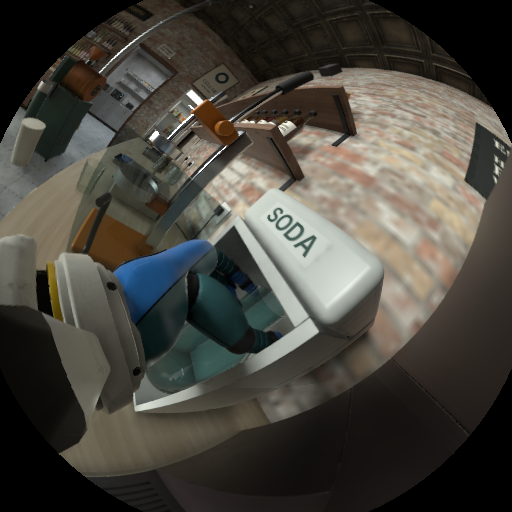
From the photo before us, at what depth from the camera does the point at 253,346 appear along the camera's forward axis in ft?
0.325

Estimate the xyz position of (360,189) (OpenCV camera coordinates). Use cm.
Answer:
(30.3, -19.3, 39.8)

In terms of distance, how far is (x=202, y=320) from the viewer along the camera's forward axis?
79mm

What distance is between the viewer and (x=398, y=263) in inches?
11.20

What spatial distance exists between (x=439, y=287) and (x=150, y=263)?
0.474m

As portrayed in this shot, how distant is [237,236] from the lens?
179 millimetres

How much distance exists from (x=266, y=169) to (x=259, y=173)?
0.036 meters

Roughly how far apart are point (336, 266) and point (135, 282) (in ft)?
0.312

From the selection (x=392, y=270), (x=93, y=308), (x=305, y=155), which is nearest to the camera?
(x=93, y=308)

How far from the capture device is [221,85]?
2.024 metres

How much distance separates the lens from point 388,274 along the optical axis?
0.957 feet

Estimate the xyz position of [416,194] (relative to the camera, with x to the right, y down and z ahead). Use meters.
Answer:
(0.443, -0.170, 0.291)

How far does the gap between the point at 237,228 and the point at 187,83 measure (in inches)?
148.35

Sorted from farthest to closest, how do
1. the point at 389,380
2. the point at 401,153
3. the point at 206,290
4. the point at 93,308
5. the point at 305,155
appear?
1. the point at 305,155
2. the point at 401,153
3. the point at 389,380
4. the point at 206,290
5. the point at 93,308

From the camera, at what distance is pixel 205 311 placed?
0.258 feet

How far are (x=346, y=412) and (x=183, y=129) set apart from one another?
497mm

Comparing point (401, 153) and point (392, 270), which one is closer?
point (392, 270)

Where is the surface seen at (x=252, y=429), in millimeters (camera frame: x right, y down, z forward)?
(-6, 318, 191)

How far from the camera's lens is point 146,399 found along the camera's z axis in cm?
15.1

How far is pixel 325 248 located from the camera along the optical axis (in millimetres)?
93

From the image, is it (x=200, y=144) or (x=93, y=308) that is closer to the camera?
(x=93, y=308)

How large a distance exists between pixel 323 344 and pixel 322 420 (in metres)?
0.132

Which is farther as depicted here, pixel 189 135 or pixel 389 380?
pixel 189 135
